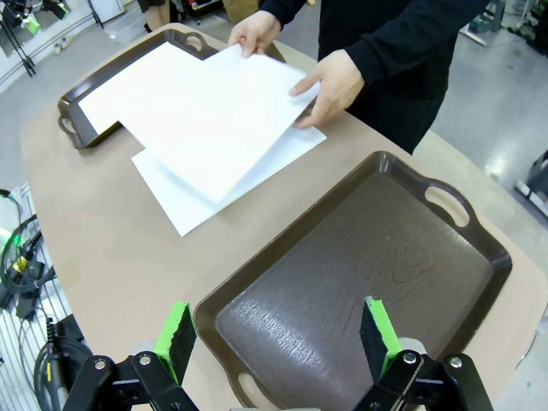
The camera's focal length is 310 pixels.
point (330, 270) depth (from camera):
40.7 cm.
closer to viewer the top sheet seen at (213, 111) vs point (491, 115):
The top sheet seen at (213, 111).
depth at point (154, 355):
9.2 cm.
nearer the camera, point (18, 119) or point (263, 259):
Point (263, 259).
distance the top sheet seen at (213, 111) to point (223, 342):
35.1 cm.
